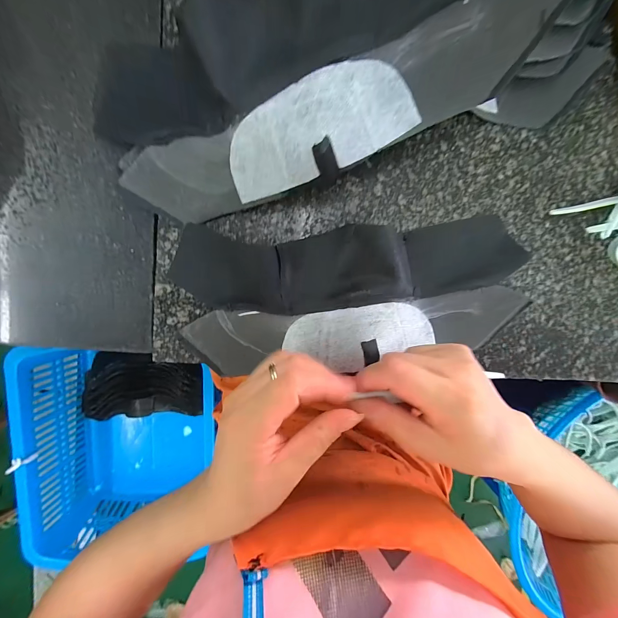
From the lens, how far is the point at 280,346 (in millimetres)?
275

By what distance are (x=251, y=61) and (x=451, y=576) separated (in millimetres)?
353

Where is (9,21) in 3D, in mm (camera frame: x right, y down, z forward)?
(-234, -224, 228)

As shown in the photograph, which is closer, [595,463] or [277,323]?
[277,323]

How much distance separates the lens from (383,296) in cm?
26.3

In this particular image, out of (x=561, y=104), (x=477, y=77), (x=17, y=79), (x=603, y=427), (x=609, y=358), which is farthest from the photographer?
(x=603, y=427)

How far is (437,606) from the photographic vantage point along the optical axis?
0.169m

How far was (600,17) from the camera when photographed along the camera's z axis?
0.239 meters

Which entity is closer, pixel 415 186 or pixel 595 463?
pixel 415 186

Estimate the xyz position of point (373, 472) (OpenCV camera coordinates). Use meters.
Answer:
(0.065, 0.163, 0.290)

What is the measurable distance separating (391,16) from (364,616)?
0.362m

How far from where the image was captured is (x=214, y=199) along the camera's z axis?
24.8 cm

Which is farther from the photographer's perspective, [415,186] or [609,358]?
[609,358]

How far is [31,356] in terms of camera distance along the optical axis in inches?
24.08

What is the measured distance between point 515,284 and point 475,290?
0.192ft

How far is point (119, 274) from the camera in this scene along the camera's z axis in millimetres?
260

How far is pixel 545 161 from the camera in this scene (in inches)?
11.09

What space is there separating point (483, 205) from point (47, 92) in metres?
0.390

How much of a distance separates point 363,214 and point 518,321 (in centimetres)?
19.6

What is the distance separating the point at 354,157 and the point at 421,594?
0.285 meters

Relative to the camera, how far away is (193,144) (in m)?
0.227

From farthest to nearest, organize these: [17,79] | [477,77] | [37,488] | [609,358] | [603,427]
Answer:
[37,488], [603,427], [609,358], [17,79], [477,77]

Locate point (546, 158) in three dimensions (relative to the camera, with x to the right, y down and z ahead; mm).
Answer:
(228, -145, 281)
